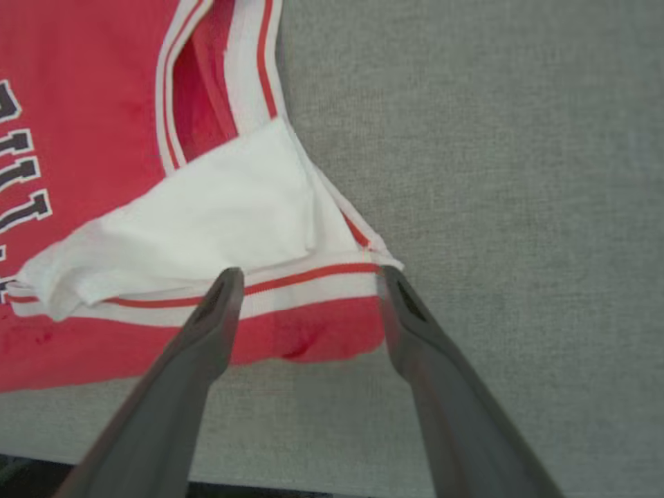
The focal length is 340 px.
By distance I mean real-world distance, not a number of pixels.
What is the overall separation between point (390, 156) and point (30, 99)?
6.91 inches

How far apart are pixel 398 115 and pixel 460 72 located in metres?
0.030

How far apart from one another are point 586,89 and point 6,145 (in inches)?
10.33

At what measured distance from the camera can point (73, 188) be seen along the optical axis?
0.147 meters

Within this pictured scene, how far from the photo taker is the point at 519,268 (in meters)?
0.141

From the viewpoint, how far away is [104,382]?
0.153 meters

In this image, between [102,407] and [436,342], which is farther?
[102,407]

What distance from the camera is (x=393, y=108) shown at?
14.3 centimetres

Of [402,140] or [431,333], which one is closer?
[431,333]

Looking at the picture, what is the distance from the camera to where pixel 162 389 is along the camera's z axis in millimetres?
63

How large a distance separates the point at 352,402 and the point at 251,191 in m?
0.097

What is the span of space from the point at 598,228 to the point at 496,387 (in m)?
0.074

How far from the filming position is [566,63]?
0.142 meters

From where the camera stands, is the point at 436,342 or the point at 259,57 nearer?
the point at 436,342

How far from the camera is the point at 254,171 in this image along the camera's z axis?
12.7cm

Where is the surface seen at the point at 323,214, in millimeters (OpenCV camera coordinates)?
(-4, -13, 127)

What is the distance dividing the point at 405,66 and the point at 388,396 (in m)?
0.137

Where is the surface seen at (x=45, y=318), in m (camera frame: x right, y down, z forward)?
(-0.139, 0.034, 0.148)

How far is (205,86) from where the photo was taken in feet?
0.465

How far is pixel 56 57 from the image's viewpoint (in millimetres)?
147

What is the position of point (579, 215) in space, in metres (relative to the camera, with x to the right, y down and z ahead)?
(0.096, -0.013, 0.140)
